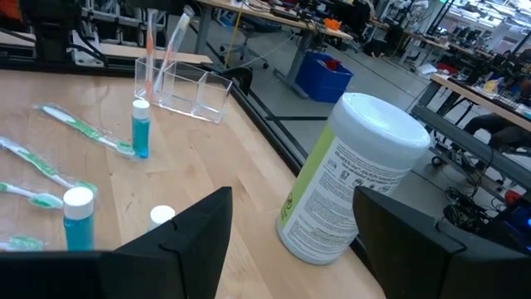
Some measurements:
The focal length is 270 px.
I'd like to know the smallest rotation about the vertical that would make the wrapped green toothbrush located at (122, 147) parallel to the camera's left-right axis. Approx. 21°.
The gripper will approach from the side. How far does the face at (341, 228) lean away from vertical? Approx. 1°.
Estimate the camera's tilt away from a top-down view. Approx. 56°.
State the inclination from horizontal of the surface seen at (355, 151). Approx. 88°.
